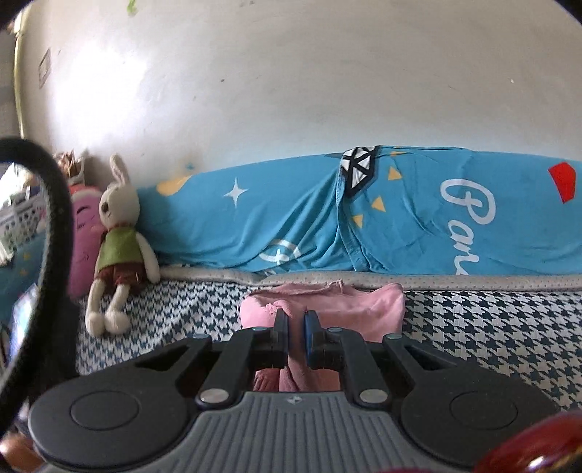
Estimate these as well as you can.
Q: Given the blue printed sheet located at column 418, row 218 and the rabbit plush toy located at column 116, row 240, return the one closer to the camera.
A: The blue printed sheet
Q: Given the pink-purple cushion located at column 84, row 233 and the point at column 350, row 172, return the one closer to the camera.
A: The point at column 350, row 172
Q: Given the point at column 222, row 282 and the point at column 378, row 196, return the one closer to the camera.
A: The point at column 378, row 196
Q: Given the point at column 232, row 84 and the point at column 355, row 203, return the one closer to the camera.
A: The point at column 355, row 203
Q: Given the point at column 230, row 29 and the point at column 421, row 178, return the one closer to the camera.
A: The point at column 421, row 178
